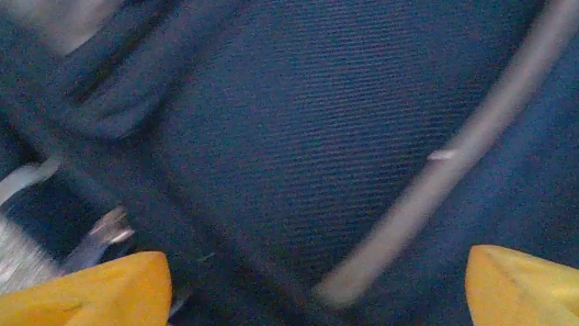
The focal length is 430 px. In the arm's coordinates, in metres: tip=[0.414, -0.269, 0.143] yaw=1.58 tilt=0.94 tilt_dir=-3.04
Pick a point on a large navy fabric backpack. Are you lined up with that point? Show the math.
Large navy fabric backpack: at (336, 70)
Going straight down, the gripper lands at: (341, 295)
Error right in the picture ≈ 0.003 m
Error up in the picture ≈ 0.088 m
Picture right, in the arm's axes = (cos(yaw), sin(yaw)) = (cos(1.58), sin(1.58)) = (-0.009, 1.000)
Picture up, in the arm's axes = (-sin(yaw), cos(yaw)) = (-1.000, -0.009)
Move = error right · picture right + error up · picture up = 0.003 · (-0.009, 1.000) + 0.088 · (-1.000, -0.009) = (-0.088, 0.002) m
New position = tip + move = (0.414, -0.269) + (-0.088, 0.002) = (0.326, -0.267) m
Distance to move = √((-0.088)² + 0.002²) = 0.088 m
Lined up (within 0.02 m)? 0.088 ≥ 0.02, so no
